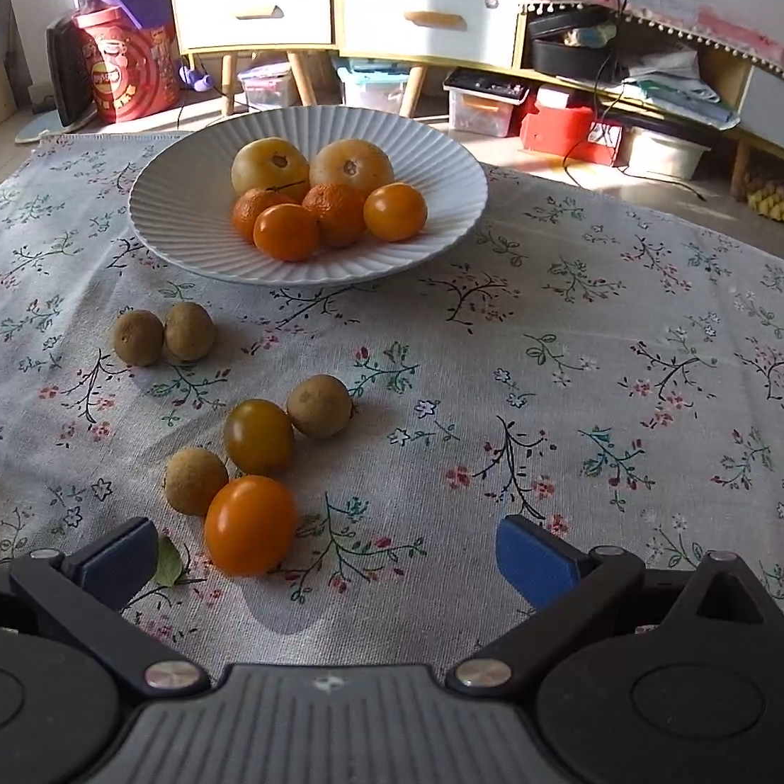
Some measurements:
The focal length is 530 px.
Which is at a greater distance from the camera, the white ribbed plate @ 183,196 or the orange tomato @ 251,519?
Ranking the white ribbed plate @ 183,196 and the orange tomato @ 251,519 by depth, the farther comes out as the white ribbed plate.
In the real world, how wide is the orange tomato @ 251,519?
A gripper closing on the orange tomato @ 251,519 needs an opening of about 3.2 cm.
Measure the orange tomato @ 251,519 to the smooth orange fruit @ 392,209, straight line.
The actual distance between the orange tomato @ 251,519 and the smooth orange fruit @ 392,209 is close to 16.4 cm.
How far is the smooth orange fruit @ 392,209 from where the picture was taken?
The distance between the lens and the smooth orange fruit @ 392,209 is 24.8 cm.
